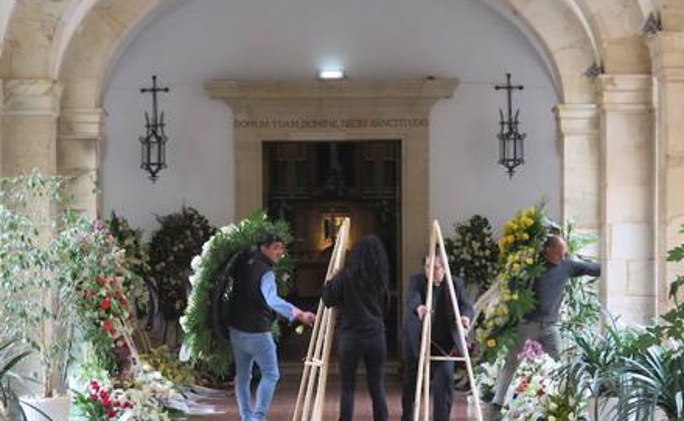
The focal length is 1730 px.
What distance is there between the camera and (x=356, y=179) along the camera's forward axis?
2212cm

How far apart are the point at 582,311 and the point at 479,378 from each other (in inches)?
74.5

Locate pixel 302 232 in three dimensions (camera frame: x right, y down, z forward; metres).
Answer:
(-0.51, 0.28, 22.12)

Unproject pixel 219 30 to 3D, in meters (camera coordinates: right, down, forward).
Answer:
(-1.47, -2.17, 20.87)

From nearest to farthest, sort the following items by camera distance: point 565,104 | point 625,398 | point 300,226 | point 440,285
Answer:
1. point 625,398
2. point 440,285
3. point 565,104
4. point 300,226

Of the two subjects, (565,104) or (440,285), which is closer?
(440,285)

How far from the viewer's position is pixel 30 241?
12228 mm

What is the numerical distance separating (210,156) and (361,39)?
2302 mm

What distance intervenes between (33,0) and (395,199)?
7.24m

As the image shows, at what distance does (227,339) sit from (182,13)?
343 inches

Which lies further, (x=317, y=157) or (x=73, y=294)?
(x=317, y=157)

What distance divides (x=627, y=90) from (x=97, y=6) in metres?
5.82

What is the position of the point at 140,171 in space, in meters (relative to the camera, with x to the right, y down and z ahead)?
(-2.43, -0.47, 20.88)

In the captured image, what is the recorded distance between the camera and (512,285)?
13.5m

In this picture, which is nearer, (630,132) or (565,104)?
(630,132)

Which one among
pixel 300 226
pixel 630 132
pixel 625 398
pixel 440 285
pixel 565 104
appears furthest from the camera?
pixel 300 226

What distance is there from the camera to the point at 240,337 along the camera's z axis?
12.7 meters

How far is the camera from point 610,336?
11343 millimetres

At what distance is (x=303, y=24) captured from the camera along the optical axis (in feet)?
68.3

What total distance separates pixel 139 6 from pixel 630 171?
222 inches

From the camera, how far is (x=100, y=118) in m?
18.4

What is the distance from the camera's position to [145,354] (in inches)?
640

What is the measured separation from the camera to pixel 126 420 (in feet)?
41.3
